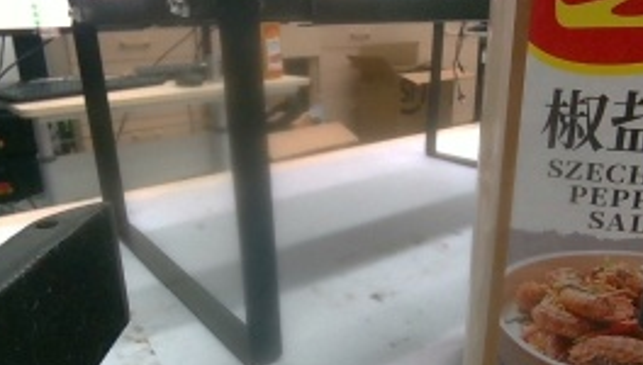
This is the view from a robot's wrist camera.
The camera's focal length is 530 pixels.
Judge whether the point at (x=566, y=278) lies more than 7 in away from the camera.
No.
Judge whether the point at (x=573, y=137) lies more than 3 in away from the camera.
Yes.
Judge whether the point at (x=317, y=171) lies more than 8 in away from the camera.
Yes.
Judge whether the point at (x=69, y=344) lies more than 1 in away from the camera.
Yes.
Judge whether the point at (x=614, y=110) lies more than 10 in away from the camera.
No.
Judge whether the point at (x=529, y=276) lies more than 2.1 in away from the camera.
Yes.
